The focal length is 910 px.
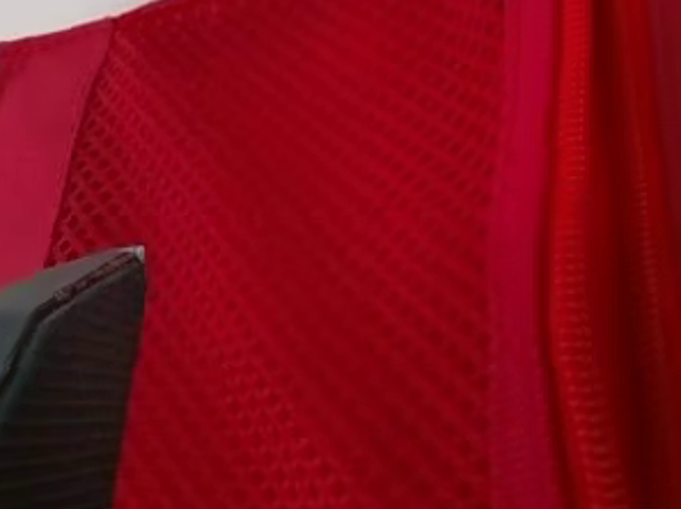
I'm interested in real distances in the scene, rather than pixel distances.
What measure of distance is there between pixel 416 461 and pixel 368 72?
69 millimetres

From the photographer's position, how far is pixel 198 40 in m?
0.182

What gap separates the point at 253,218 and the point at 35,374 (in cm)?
8.1

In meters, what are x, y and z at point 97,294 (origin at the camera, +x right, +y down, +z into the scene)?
(-0.023, 0.004, 0.085)

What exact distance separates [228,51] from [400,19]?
0.039 meters

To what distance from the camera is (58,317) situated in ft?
0.252

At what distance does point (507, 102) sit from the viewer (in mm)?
128

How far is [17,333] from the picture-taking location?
7.3 centimetres

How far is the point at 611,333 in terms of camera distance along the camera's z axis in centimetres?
10.2

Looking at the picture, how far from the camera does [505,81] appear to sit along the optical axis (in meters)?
0.131

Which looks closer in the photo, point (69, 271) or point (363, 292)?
point (69, 271)

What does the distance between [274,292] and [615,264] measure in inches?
2.13

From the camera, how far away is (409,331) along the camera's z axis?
0.404 ft

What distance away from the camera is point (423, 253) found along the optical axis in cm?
12.7

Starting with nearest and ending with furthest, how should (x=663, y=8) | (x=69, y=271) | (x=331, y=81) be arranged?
1. (x=69, y=271)
2. (x=663, y=8)
3. (x=331, y=81)

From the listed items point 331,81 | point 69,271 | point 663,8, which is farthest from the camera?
point 331,81

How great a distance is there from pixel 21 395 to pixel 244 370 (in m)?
0.069

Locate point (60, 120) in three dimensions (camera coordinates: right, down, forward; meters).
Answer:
(-0.058, -0.028, 0.188)

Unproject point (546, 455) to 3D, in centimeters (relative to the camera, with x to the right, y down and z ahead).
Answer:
(2.2, 2.2, 9.9)

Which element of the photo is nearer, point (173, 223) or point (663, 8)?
point (663, 8)

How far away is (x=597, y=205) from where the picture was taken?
0.110 metres
